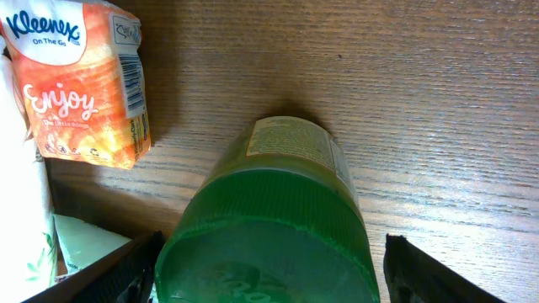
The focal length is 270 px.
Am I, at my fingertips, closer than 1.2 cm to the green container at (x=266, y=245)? no
